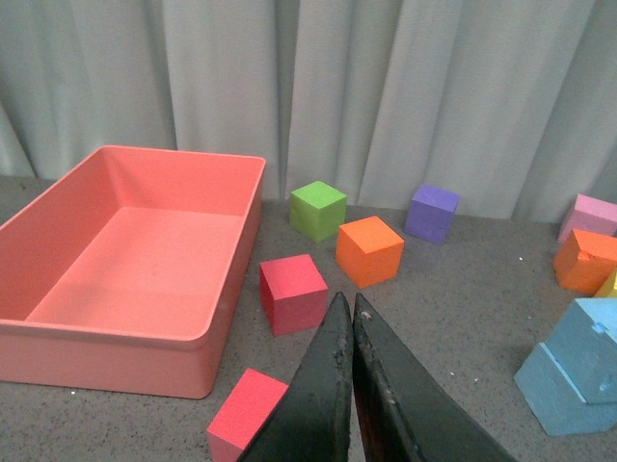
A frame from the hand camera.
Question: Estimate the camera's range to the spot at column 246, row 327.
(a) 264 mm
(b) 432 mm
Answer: (b)

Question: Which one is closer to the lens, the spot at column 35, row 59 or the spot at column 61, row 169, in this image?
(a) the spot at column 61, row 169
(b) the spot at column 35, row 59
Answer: (b)

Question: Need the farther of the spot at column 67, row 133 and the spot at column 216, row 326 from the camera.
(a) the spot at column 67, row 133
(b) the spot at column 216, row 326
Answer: (a)

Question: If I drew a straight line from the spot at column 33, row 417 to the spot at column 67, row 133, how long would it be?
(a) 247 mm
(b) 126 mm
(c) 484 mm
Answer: (c)

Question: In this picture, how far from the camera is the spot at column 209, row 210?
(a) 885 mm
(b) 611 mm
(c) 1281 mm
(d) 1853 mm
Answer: (b)

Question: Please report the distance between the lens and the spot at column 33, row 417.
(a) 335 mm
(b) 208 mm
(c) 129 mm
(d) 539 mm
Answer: (a)

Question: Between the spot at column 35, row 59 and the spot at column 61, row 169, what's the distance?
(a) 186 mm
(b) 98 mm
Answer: (a)

